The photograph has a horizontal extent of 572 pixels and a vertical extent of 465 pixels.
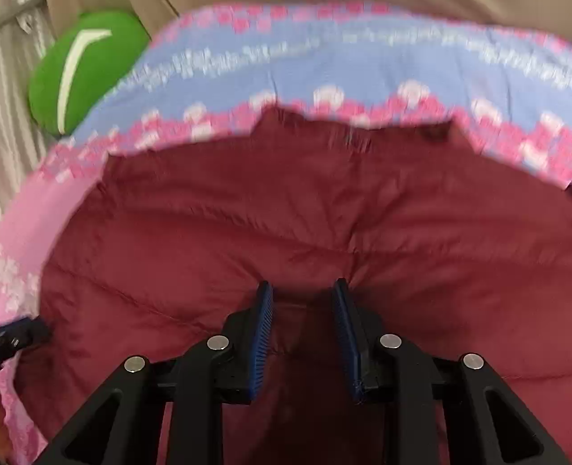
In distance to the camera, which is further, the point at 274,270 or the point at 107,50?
the point at 107,50

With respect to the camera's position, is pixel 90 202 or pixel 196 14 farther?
pixel 196 14

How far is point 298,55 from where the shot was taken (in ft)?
1.070

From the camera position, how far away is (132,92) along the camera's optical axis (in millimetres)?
419

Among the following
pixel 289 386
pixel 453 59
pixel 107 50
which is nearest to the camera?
pixel 289 386

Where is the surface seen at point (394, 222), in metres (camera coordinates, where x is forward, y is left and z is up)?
(0.134, -0.055, 0.005)

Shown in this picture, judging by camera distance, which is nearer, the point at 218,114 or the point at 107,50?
the point at 218,114

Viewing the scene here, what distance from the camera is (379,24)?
12.10 inches

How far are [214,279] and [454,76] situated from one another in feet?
1.038

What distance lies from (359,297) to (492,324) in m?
0.067

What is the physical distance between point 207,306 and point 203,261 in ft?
0.079

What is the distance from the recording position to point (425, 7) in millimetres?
302

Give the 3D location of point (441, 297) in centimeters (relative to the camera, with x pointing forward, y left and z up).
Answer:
(10.9, -7.0, -3.0)

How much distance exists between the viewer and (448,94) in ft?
0.754

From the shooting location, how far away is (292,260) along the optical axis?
0.133 meters

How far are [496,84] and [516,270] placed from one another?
9.83 inches

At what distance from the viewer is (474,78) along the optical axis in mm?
226

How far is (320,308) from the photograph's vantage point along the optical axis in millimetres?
122

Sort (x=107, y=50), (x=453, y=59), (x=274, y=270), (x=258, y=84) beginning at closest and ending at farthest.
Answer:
(x=274, y=270) → (x=453, y=59) → (x=258, y=84) → (x=107, y=50)

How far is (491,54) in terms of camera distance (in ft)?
0.765

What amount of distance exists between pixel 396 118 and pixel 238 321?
23.4 cm

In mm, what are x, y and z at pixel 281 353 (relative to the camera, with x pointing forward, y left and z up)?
(112, 2, -52)
